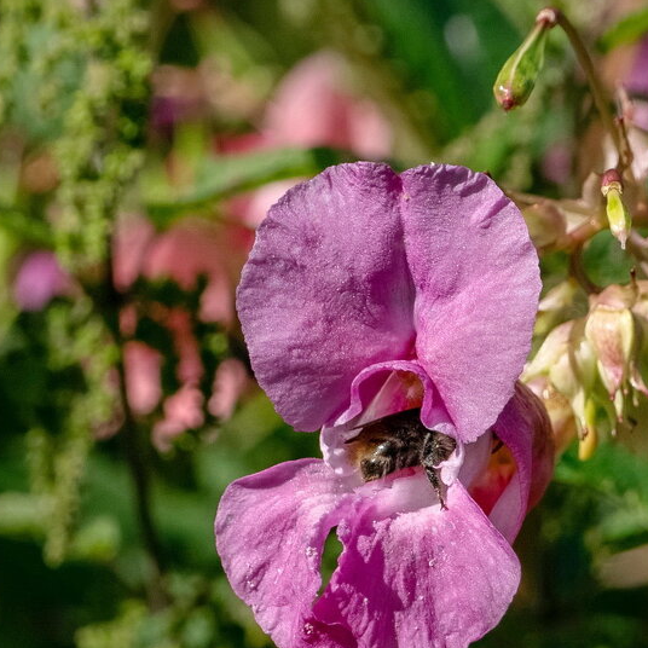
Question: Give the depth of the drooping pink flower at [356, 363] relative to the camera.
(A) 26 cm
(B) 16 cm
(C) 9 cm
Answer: B

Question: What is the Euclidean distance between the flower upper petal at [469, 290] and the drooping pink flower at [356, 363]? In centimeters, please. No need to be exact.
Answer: 1 cm

